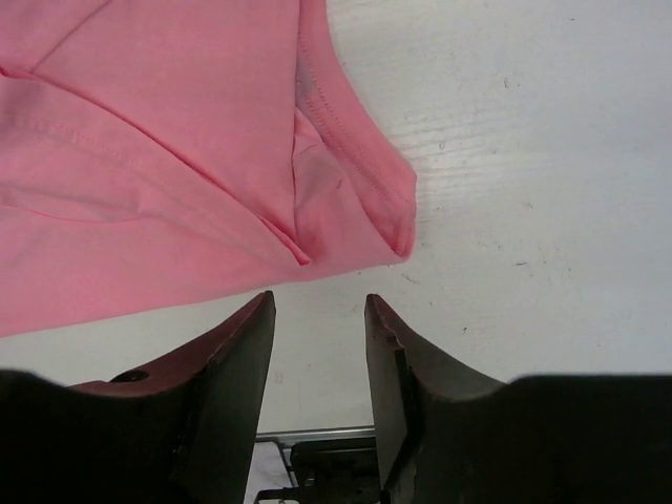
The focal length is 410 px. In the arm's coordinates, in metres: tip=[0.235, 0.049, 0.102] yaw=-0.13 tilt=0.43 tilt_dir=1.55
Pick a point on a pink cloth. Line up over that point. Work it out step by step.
Pink cloth: at (194, 154)
Where the gripper would land: (333, 215)
Offset right in the picture: about -0.074 m
Offset up in the picture: about 0.033 m
Picture right, in the arm's axes = (cos(yaw), sin(yaw)) = (cos(-0.13), sin(-0.13)) = (0.992, -0.130)
Picture up, in the arm's axes = (-sin(yaw), cos(yaw)) = (0.130, 0.992)
Move = offset right * picture right + offset up * picture up = -0.074 * (0.992, -0.130) + 0.033 * (0.130, 0.992) = (-0.069, 0.042) m
Goal = tip + move = (0.235, 0.049) + (-0.069, 0.042) = (0.166, 0.091) m
Distance to move = sqrt((-0.069)^2 + 0.042^2) = 0.081 m
Lined up already (within 0.02 m)? 0.081 >= 0.02, so no
